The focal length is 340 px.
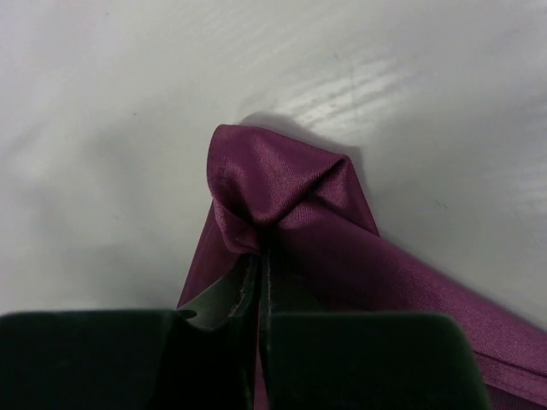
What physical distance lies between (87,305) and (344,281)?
207 mm

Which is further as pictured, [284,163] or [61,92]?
[61,92]

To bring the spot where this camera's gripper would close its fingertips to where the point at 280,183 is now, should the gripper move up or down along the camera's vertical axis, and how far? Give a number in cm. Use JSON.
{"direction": "up", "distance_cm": 2.8}

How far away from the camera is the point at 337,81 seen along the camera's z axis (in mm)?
114

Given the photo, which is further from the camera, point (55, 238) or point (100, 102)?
point (55, 238)

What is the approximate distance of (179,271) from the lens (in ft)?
0.612

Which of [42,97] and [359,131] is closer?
[359,131]

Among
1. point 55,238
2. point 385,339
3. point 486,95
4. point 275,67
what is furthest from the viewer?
point 55,238

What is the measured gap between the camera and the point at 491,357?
122 mm

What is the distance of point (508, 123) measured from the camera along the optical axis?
0.317 ft

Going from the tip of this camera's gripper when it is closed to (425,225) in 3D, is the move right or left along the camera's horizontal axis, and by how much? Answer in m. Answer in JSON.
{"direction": "right", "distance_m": 0.058}

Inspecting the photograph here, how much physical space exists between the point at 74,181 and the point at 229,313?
17.3 centimetres

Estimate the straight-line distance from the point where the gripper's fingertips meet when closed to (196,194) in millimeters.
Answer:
43

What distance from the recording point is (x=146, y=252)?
194 millimetres

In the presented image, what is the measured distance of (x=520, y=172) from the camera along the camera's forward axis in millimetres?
100

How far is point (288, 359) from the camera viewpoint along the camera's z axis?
1.22 inches

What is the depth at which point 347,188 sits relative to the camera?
0.122m

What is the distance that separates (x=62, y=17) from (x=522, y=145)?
199 mm

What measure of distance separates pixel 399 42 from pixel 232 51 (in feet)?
0.197

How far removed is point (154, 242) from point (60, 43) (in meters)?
0.111

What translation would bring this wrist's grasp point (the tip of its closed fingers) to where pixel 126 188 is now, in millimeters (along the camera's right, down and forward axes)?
(-75, -30, 33)

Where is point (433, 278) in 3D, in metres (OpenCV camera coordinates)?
(0.057, 0.026, 0.120)

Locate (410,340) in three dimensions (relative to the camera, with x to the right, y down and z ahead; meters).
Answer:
(0.013, 0.013, 0.032)

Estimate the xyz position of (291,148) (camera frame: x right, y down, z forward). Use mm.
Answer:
(6, -22, 127)

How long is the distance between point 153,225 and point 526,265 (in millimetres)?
165

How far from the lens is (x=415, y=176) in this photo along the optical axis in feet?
0.372

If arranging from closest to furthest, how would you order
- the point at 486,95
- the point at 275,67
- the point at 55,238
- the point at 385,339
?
the point at 385,339 → the point at 486,95 → the point at 275,67 → the point at 55,238
